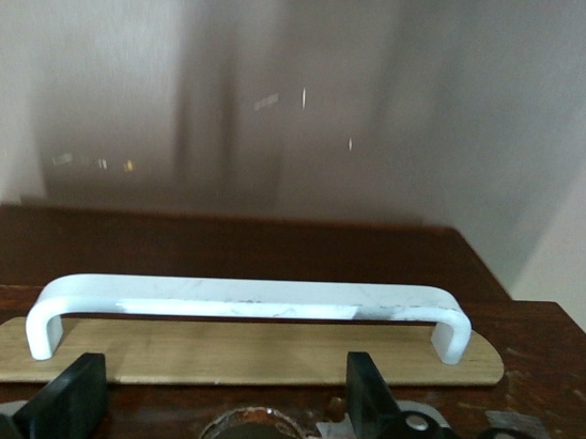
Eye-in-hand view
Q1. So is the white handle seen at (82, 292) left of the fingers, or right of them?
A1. Left

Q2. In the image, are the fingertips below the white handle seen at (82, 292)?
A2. Yes

